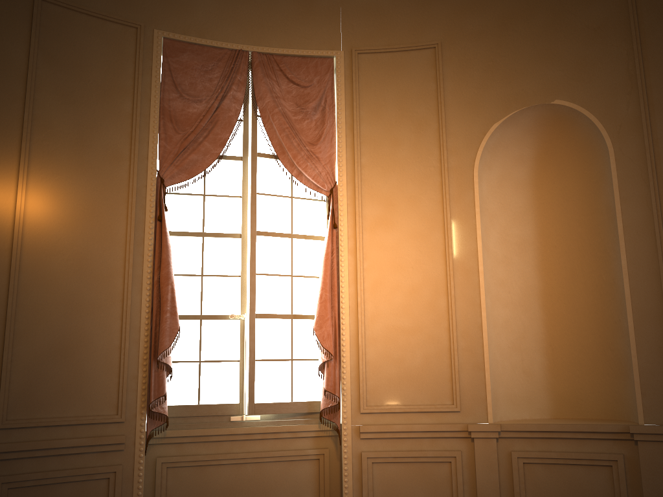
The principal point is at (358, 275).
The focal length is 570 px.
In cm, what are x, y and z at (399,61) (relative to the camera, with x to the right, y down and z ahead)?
(33, -168, 451)

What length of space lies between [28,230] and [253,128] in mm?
1732

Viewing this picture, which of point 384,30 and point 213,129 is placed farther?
point 384,30

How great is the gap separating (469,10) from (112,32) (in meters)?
2.66

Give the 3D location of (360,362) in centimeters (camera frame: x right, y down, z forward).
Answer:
(2, 62, 409)

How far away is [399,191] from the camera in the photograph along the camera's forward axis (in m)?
4.33

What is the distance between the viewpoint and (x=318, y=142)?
437 centimetres

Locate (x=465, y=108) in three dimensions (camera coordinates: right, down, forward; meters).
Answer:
(0.82, -1.26, 4.35)

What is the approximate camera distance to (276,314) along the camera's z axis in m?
4.24

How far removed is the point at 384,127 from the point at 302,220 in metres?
0.96

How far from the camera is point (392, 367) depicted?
4.10m

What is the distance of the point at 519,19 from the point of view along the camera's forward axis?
14.2ft

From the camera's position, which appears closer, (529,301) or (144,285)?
(144,285)

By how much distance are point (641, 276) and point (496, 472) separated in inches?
62.6

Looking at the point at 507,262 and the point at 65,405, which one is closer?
the point at 65,405

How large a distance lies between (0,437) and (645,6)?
491 centimetres

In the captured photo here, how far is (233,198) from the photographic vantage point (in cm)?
441

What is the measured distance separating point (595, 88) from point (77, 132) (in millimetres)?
3553

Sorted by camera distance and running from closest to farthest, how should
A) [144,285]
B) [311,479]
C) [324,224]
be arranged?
[144,285] < [311,479] < [324,224]

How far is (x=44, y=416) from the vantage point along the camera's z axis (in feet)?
11.4

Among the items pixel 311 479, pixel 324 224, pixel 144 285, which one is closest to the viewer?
pixel 144 285

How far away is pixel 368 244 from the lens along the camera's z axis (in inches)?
168

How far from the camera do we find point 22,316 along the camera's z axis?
347cm
